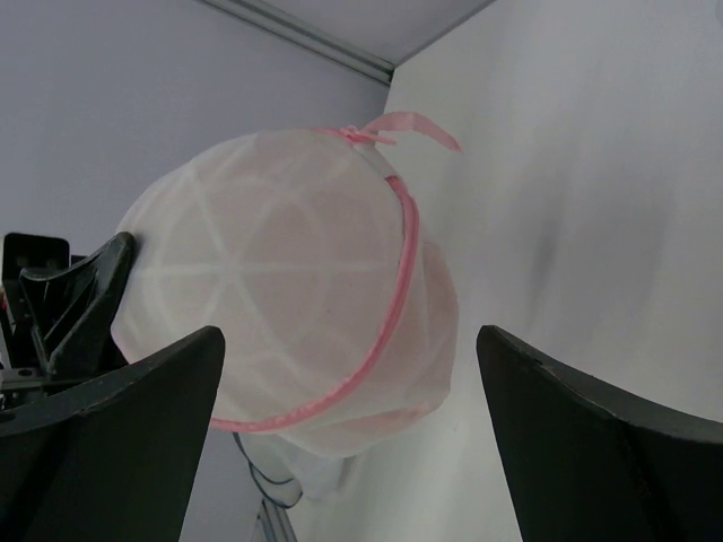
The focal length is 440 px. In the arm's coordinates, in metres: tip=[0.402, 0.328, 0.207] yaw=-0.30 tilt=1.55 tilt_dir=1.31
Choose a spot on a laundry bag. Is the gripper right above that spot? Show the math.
Laundry bag: at (285, 239)
Where the gripper would land: (679, 420)
Gap right in the image ≈ -0.031 m
Gap up in the image ≈ 0.060 m
Image right, in the arm's axes = (cos(yaw), sin(yaw)) = (cos(-0.30), sin(-0.30)) = (0.955, -0.296)
Image up, in the arm's axes = (-sin(yaw), cos(yaw)) = (0.296, 0.955)
Move = gap right × image right + gap up × image up = -0.031 × (0.955, -0.296) + 0.060 × (0.296, 0.955) = (-0.012, 0.066) m
New position = tip + move = (0.402, 0.328) + (-0.012, 0.066) = (0.390, 0.394) m
Length of the move = √((-0.012)² + 0.066²) = 0.067 m
Lined up (within 0.02 m)? 0.067 ≥ 0.02, so no
